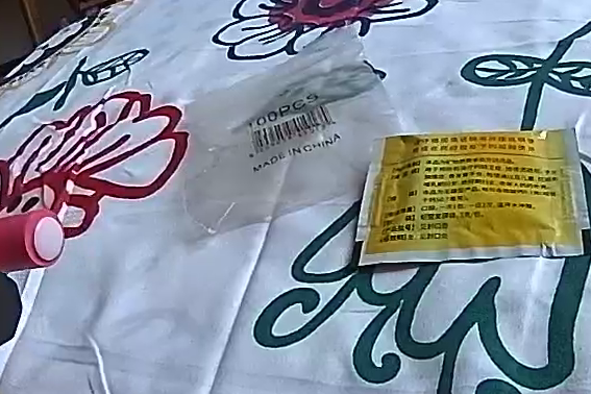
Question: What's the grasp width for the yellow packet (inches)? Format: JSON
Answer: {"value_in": 2.9}

